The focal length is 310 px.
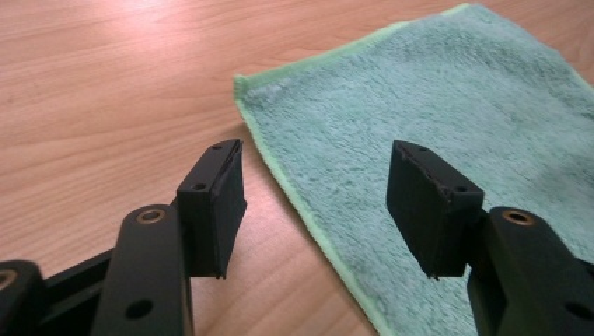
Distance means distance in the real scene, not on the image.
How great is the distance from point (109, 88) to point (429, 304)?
0.608 feet

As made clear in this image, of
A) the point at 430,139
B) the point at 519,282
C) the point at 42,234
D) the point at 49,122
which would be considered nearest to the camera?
the point at 519,282

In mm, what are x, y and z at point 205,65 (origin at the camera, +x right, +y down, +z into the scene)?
(-53, -59, 174)

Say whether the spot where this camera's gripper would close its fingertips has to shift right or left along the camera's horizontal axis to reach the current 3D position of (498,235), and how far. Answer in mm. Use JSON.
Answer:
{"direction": "right", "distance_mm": 39}

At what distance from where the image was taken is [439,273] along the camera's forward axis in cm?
8.2

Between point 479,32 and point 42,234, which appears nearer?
point 42,234

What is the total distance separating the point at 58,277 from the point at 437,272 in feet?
0.30

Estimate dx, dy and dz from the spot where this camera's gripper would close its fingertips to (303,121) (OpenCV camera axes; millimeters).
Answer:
(-1, -21, 61)

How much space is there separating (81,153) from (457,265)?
6.02 inches

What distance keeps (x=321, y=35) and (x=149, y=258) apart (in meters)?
0.19

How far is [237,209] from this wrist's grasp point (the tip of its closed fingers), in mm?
31

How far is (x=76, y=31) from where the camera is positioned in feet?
0.55

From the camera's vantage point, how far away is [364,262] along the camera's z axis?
0.449 ft

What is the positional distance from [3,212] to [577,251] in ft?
0.87

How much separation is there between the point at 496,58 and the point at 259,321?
0.795ft

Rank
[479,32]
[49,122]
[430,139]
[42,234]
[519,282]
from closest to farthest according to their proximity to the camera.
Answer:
[519,282] → [42,234] → [49,122] → [430,139] → [479,32]

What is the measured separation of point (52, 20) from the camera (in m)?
0.17

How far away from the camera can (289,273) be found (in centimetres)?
12.8

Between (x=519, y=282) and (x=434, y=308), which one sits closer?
(x=519, y=282)

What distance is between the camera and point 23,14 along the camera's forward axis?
166 mm

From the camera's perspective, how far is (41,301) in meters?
0.06

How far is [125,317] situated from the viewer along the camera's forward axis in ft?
0.16

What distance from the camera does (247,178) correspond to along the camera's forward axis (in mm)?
145

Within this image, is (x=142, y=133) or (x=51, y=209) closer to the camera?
(x=51, y=209)

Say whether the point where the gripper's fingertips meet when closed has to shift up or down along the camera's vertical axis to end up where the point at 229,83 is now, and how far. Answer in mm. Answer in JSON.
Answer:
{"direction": "up", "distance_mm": 43}

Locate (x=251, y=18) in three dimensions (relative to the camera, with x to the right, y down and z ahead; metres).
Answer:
(-0.030, -0.099, 0.202)

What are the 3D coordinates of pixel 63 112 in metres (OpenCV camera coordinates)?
(-0.110, -0.026, 0.143)
